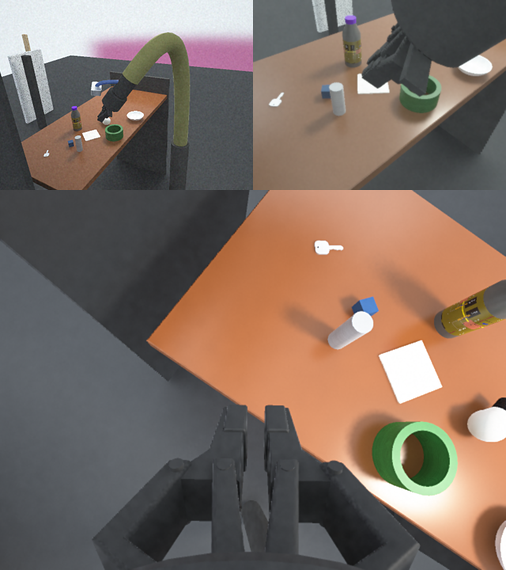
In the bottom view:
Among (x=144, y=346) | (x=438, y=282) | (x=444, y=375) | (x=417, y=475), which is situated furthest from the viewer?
(x=144, y=346)

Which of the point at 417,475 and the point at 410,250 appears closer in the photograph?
the point at 417,475

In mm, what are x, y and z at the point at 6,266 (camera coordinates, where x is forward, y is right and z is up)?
(1186, -1114, 513)

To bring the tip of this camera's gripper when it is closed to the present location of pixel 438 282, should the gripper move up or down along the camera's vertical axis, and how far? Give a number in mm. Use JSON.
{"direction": "up", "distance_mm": 198}

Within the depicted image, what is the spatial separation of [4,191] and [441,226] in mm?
654

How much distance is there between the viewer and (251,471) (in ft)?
3.881

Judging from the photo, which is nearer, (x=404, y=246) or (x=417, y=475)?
(x=417, y=475)

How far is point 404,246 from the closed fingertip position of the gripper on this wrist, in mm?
521

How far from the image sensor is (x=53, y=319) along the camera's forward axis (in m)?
1.176

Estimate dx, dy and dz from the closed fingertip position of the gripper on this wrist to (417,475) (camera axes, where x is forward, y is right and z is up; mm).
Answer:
(284, 254, -126)

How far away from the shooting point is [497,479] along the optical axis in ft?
1.402

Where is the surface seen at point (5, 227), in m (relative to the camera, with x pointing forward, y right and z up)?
(0.271, -0.255, 0.157)

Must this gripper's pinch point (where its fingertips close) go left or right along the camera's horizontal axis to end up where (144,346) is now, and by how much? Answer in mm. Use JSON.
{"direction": "left", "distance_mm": 310}

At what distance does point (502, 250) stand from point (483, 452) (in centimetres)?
184.6

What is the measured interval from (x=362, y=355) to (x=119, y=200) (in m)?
0.432

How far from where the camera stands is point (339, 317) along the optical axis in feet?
1.434

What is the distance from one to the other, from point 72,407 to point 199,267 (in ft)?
2.787

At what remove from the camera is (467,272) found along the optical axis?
48.7cm

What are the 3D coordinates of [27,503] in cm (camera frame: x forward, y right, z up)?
(104.9, -89.9, -49.2)

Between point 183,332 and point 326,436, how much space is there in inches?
10.63

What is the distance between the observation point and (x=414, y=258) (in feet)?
1.563

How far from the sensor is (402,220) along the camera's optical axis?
0.487 metres

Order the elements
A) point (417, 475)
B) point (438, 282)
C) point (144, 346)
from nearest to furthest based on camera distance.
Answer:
point (417, 475) < point (438, 282) < point (144, 346)

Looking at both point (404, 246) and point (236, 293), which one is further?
point (404, 246)

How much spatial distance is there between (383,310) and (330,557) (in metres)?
1.164

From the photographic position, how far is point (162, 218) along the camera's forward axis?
480 millimetres

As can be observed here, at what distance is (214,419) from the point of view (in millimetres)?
1199
